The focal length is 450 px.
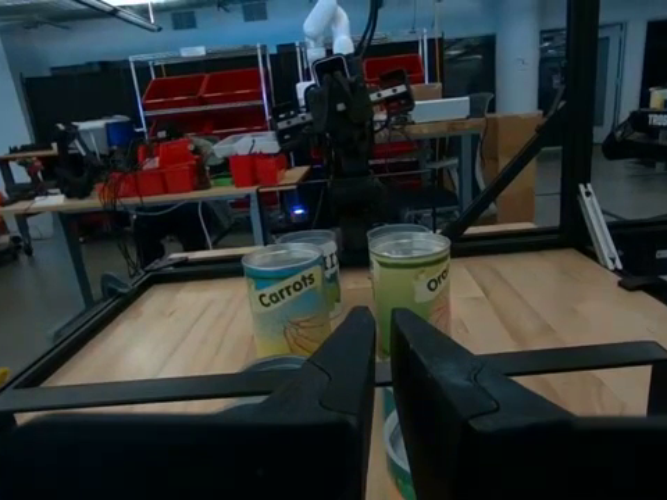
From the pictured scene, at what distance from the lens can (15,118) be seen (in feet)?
16.473

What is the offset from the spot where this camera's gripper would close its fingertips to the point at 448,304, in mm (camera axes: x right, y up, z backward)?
(83, -26, -269)

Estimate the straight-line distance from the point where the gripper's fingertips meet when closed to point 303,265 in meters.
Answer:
0.244

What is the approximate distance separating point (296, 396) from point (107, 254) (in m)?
4.397

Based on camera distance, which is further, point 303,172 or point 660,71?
point 660,71

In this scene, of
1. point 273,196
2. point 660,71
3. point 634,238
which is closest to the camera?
point 634,238

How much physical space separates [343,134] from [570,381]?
38.7 centimetres

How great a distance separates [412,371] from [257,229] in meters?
2.616

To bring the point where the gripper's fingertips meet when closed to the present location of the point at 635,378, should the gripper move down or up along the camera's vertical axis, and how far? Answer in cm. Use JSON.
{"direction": "down", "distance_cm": 9.8}

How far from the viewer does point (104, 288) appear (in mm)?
742

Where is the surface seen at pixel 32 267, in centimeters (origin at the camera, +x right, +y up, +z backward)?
(-283.3, -16.5, -430.6)

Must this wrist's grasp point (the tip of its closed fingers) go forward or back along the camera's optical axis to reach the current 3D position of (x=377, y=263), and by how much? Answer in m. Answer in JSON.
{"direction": "forward", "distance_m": 0.248}

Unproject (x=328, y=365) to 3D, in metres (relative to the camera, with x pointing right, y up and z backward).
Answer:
(-0.001, -0.019, -0.073)

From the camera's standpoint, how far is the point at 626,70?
15.463 ft

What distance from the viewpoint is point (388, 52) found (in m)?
5.027

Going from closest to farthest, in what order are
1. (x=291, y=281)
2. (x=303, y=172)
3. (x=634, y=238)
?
(x=291, y=281) < (x=634, y=238) < (x=303, y=172)

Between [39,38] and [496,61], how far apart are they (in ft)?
16.599

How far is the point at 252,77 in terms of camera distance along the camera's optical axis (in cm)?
494.6

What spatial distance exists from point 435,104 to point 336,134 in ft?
6.442

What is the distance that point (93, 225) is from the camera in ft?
14.168

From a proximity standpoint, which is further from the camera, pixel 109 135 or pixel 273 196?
pixel 109 135

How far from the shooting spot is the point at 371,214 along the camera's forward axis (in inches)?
29.87

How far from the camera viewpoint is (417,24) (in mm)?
4980

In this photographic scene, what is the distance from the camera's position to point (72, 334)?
1.958 ft

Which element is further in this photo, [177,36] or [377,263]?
[177,36]

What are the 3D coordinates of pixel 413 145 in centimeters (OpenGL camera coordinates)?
(45.1, 58.9, -252.5)

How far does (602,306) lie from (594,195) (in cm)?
25.1
